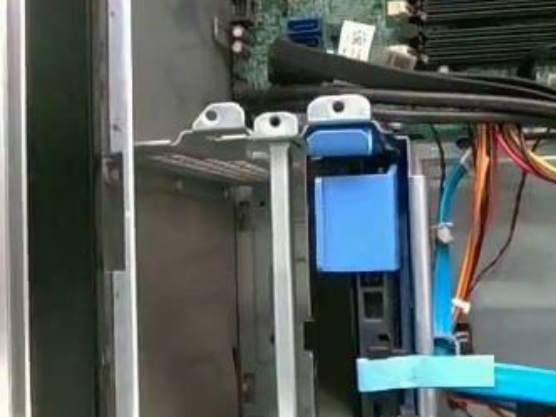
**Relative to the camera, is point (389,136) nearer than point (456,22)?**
yes

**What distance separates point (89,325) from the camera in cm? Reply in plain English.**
In this image, the depth of point (89,325) is roughly 18.0 centimetres.

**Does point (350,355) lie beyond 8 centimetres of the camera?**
yes

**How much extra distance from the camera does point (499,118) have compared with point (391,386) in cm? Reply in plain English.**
The depth of point (499,118) minus the depth of point (391,386) comes out to 7.7 centimetres.

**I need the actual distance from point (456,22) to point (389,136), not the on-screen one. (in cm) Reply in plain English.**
The Euclidean distance from point (456,22) to point (389,136) measures 15.0 centimetres.

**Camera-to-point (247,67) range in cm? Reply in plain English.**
Measured from the camera, point (247,67) is 33.6 centimetres away.

